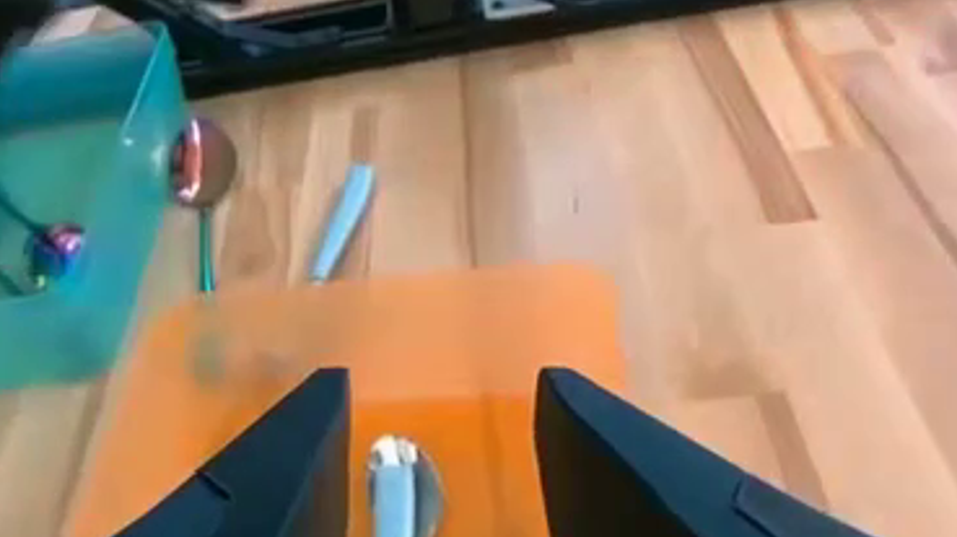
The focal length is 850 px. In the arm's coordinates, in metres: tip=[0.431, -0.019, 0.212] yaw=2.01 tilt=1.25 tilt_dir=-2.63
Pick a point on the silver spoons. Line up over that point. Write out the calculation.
Silver spoons: pixel (392, 489)
Going straight down, the gripper lands: below the picture
Gap right in the picture ≈ -0.046 m
Gap up in the picture ≈ 0.129 m
Picture right, in the arm's axes = (cos(yaw), sin(yaw)) = (cos(2.01), sin(2.01)) = (-0.425, 0.905)
Picture up, in the arm's axes = (-sin(yaw), cos(yaw)) = (-0.905, -0.425)
Move = gap right · picture right + gap up · picture up = -0.046 · (-0.425, 0.905) + 0.129 · (-0.905, -0.425) = (-0.097, -0.096) m
Goal = tip + move = (0.431, -0.019) + (-0.097, -0.096) = (0.334, -0.115) m
Distance to move = √((-0.097)² + (-0.096)²) = 0.136 m
Lined up to begin with (within 0.02 m)? 0.136 ≥ 0.02, so no
